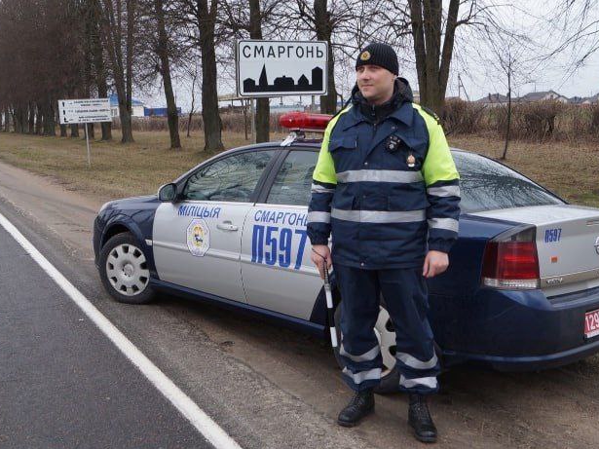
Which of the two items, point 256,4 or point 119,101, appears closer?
point 256,4

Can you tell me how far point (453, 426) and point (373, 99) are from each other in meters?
1.80

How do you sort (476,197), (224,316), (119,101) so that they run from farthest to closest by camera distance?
(119,101)
(224,316)
(476,197)

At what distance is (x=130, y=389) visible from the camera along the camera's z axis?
4168 mm

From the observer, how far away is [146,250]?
19.1 ft

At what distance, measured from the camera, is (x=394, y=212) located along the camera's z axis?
3314 millimetres

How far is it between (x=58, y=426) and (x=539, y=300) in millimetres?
2648

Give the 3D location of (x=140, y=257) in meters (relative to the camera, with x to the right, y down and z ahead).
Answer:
(-1.40, 0.29, 5.96)

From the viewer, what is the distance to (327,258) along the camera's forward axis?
3615mm

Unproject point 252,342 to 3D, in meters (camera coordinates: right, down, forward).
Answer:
(-0.35, 0.88, 5.06)

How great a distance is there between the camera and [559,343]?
3.56 m

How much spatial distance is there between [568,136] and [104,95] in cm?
2850

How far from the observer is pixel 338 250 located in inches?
138

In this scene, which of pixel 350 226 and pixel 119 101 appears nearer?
pixel 350 226

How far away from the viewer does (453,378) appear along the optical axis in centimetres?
437

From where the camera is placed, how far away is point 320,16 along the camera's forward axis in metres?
17.3

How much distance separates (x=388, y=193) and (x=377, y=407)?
1.36 m

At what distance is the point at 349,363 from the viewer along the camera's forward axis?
374 cm

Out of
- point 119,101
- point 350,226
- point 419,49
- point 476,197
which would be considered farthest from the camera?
point 119,101

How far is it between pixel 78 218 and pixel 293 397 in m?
8.59

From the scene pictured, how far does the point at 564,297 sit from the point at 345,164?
55.2 inches

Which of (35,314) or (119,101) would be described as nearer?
(35,314)

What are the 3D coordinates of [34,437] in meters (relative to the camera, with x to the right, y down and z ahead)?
(-1.39, 1.12, 3.54)
